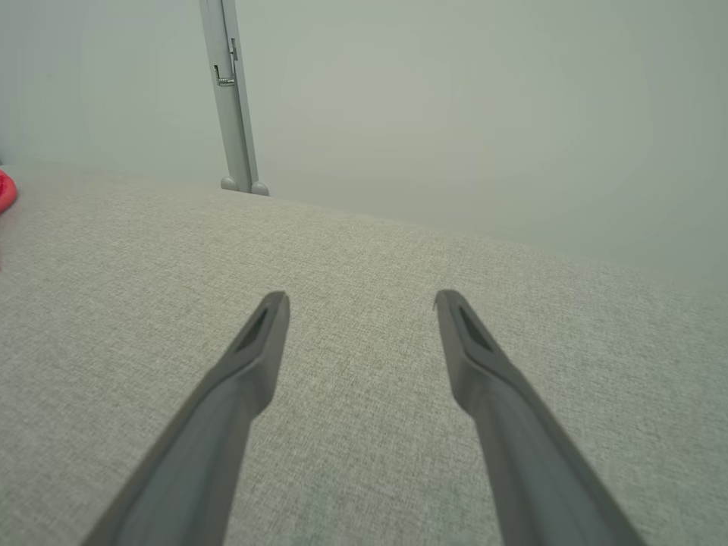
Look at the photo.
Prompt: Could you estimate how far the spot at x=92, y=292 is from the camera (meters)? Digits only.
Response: 0.212

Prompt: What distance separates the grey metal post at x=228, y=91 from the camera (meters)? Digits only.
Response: 0.634

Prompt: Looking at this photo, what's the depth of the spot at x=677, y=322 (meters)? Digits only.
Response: 0.223

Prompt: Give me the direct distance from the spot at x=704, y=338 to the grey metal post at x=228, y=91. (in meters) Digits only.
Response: 0.695

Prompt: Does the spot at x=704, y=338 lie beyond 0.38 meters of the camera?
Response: no

